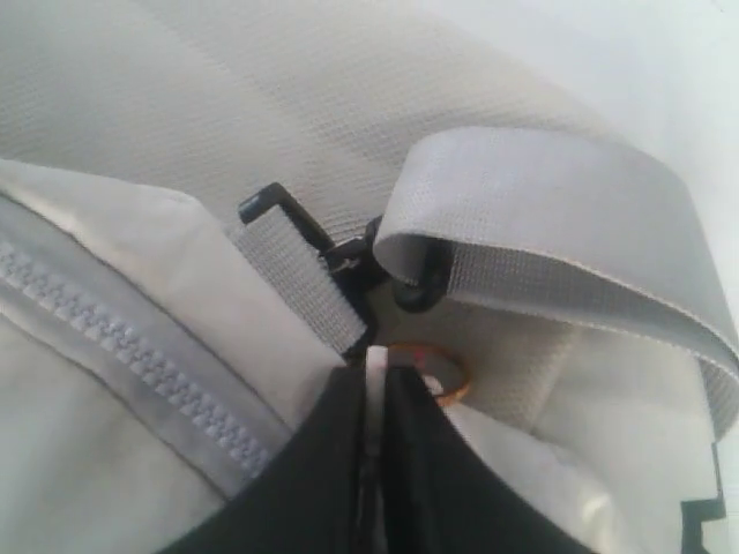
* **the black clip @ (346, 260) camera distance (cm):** 15.9
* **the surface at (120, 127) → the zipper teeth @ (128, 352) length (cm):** 10.4
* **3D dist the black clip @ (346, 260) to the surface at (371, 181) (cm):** 2.8
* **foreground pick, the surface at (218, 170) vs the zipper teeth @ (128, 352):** zipper teeth @ (128, 352)
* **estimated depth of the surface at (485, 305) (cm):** 15.7
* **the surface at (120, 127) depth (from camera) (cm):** 18.6
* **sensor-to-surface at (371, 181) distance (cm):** 17.3
